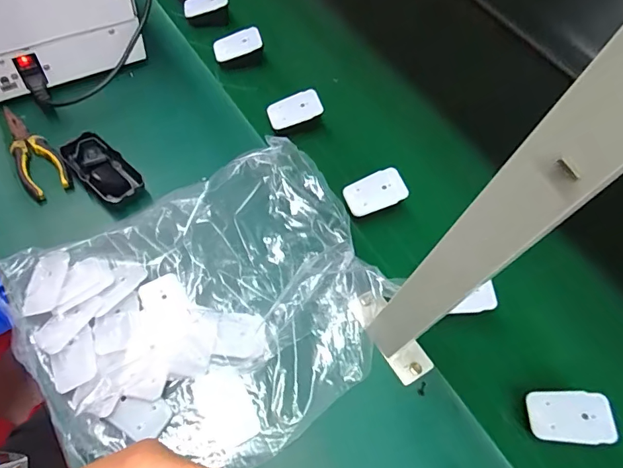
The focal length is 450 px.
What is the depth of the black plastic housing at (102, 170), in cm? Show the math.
Edges: (71, 140), (132, 201)
Physical size ~ 10.1 cm
Apparent size = sqrt((132 - 71)**2 + (201 - 140)**2) = 86 px
Distance = focal length * physical size / apparent size = 450 * 10.1 / 86 = 52.8 cm
